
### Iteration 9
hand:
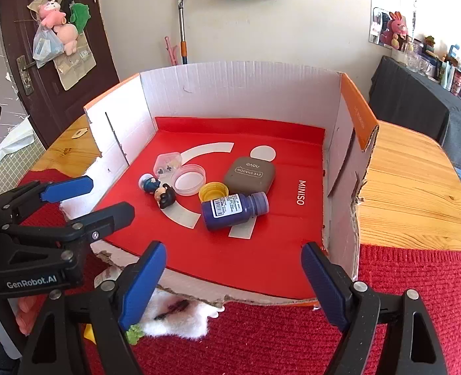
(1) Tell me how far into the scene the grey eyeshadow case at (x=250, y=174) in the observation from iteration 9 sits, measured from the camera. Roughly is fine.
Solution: 8 inches

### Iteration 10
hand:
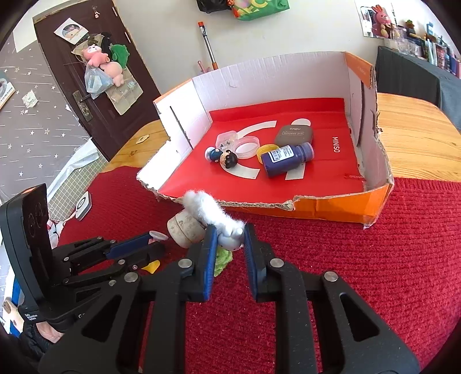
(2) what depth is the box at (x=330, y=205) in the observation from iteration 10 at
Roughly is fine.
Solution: 4 inches
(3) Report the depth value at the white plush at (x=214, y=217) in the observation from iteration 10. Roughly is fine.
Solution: 5 inches

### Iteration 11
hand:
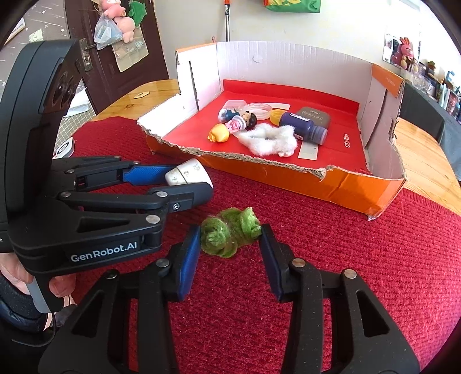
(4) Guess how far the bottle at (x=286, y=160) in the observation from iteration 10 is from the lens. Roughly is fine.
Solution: 7 inches
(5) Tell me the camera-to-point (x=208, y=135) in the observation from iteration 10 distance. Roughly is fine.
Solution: 13 inches
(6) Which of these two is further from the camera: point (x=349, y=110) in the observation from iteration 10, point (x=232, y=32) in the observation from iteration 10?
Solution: Point (x=232, y=32) in the observation from iteration 10
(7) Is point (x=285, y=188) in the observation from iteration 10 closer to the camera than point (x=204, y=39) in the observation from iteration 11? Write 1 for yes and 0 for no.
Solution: 1
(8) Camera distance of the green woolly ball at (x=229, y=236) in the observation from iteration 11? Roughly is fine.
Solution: 4 inches
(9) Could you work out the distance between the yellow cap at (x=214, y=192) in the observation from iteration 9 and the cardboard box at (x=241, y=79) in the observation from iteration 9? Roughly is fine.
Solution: 6 inches
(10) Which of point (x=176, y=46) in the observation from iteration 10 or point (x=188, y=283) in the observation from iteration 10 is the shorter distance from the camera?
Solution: Point (x=188, y=283) in the observation from iteration 10
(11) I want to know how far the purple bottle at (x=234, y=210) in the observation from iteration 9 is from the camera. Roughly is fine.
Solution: 7 inches
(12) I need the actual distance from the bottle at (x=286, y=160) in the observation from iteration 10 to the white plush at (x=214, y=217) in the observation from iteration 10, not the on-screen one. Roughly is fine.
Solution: 4 inches
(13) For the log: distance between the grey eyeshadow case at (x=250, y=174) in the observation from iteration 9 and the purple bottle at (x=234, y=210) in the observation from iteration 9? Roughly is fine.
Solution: 2 inches
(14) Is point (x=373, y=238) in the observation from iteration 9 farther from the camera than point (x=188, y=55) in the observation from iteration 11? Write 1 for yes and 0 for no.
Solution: 0
